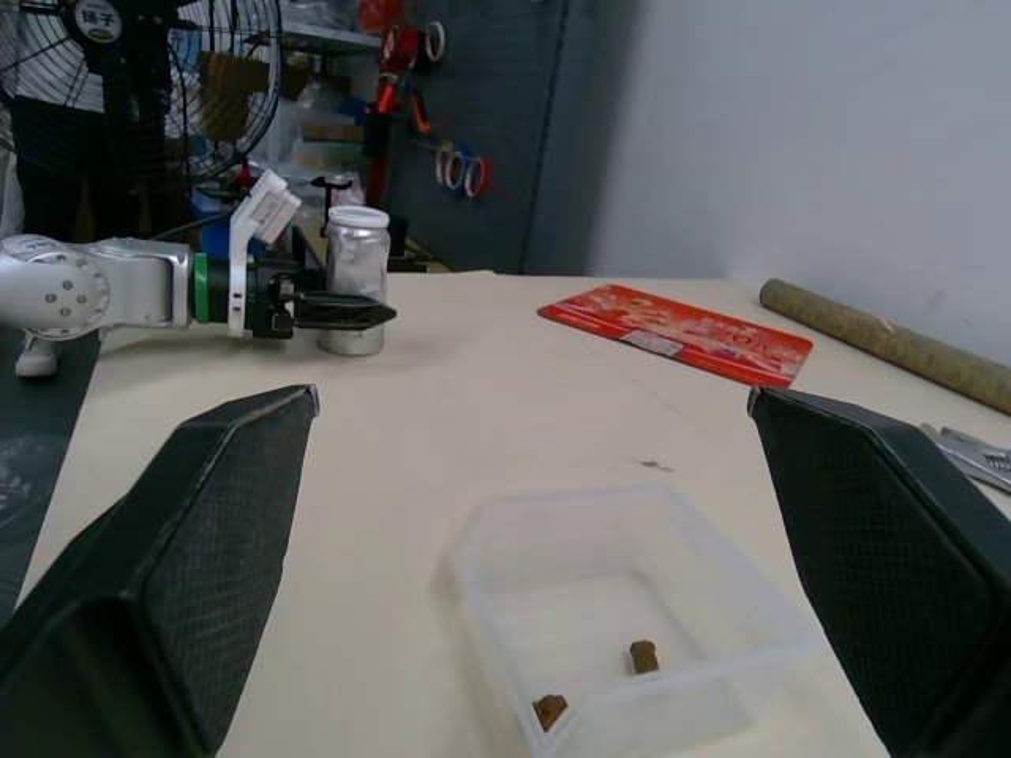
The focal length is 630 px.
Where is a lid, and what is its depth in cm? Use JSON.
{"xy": [356, 217], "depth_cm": 47.9}
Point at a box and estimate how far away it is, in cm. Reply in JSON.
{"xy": [571, 577], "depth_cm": 29.9}
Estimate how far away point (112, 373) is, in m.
0.41
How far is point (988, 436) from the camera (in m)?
0.56
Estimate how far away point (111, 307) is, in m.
0.42
